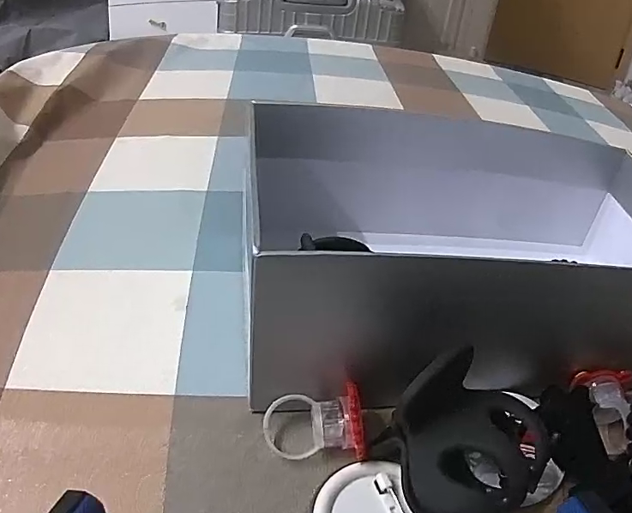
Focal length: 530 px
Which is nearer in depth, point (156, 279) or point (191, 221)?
point (156, 279)
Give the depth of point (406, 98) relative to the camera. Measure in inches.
about 15.7 inches
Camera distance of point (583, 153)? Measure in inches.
about 8.9 inches
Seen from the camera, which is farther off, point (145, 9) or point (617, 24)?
point (617, 24)
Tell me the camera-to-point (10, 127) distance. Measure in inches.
about 11.0 inches
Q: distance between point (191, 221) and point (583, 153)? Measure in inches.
about 7.3 inches
